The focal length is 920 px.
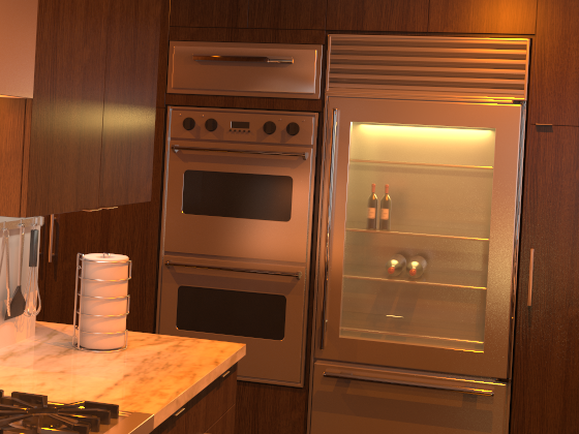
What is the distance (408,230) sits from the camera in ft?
14.0

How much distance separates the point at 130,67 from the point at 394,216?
1.76 meters

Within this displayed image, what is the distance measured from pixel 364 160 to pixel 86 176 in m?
1.90

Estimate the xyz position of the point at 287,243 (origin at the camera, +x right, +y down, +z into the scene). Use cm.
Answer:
(-1, 12, 438)

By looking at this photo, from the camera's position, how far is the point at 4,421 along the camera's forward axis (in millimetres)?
2066

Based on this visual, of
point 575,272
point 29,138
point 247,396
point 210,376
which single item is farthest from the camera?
point 247,396

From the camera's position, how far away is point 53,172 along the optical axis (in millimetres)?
2441

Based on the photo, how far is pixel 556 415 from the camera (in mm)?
4178

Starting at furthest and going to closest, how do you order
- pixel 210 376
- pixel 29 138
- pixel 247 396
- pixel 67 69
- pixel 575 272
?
pixel 247 396
pixel 575 272
pixel 210 376
pixel 67 69
pixel 29 138

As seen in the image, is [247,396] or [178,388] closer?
[178,388]

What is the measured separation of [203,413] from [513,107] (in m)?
2.12

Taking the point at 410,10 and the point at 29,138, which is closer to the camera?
the point at 29,138

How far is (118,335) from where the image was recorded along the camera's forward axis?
292cm

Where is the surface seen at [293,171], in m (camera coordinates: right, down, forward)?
(0.02, -0.22, 4.35)

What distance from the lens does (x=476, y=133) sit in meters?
4.17

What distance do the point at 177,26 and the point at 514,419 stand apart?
7.94 feet

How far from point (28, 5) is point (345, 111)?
223 cm

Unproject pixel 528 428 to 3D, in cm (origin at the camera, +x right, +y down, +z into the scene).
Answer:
(107, 94, 421)

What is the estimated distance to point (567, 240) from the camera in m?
4.12

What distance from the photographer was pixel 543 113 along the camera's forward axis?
410cm

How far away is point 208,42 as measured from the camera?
440 centimetres

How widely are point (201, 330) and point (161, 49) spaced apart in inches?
54.8

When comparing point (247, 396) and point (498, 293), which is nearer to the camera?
point (498, 293)
